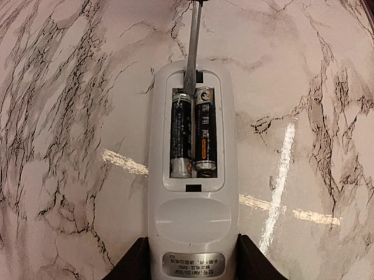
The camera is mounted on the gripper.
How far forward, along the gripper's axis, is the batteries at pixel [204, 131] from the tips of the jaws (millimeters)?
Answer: 21mm
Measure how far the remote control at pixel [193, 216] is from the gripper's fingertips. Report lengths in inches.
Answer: 1.0in
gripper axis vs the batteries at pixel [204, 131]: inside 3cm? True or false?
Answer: False
